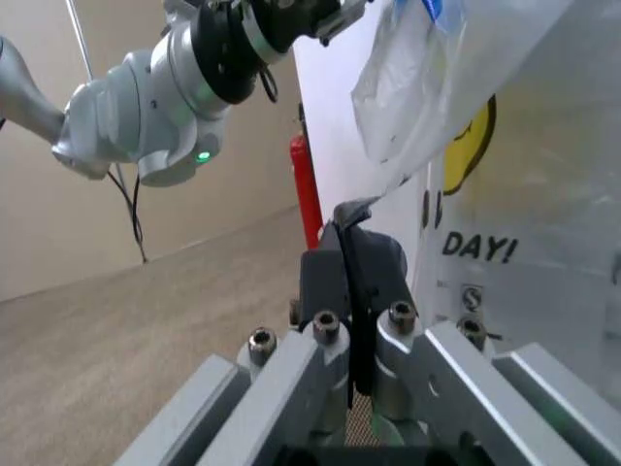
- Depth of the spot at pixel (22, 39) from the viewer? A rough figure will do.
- 1.9 m
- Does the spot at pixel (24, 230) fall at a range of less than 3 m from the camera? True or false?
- true
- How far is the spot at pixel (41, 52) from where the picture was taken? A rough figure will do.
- 2.0 m
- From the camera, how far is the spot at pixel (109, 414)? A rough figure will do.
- 0.9 m
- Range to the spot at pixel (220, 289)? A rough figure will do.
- 1.4 m
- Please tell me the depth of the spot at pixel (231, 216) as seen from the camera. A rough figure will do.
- 2.3 m
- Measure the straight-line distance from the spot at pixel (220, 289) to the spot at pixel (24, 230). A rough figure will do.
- 1.7 m
